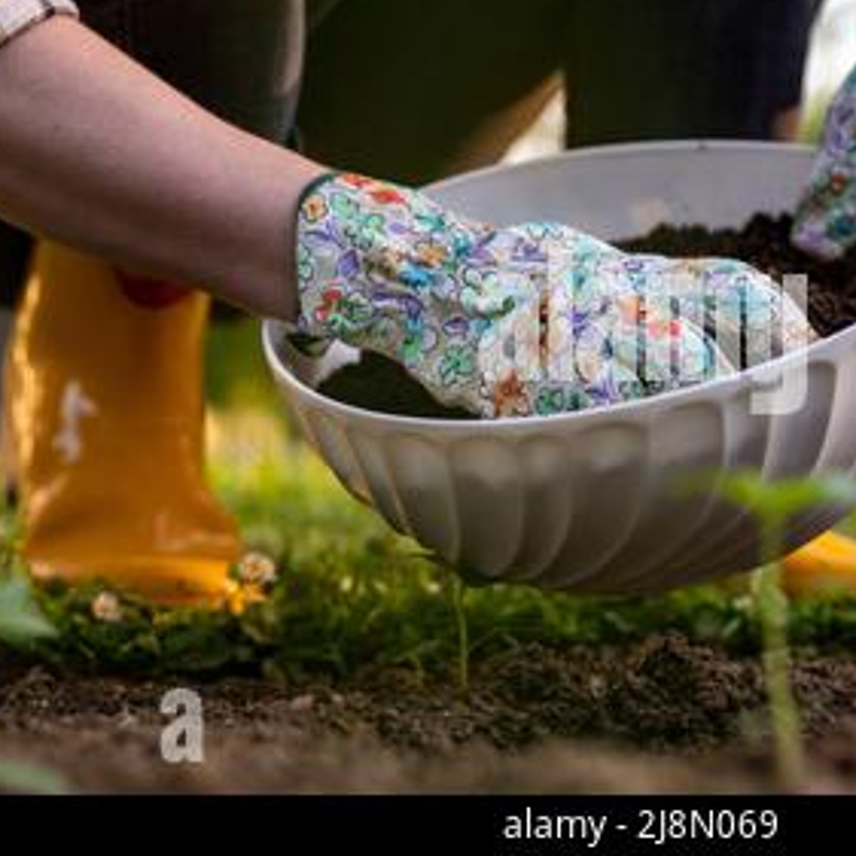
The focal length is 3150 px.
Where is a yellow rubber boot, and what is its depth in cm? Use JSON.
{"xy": [114, 434], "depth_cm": 164.3}
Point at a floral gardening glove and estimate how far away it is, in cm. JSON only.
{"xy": [522, 303], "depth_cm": 121.7}
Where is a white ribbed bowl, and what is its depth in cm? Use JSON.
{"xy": [659, 443], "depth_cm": 119.9}
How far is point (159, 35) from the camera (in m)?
1.494
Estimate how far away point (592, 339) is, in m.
1.208
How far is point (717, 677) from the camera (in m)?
1.329
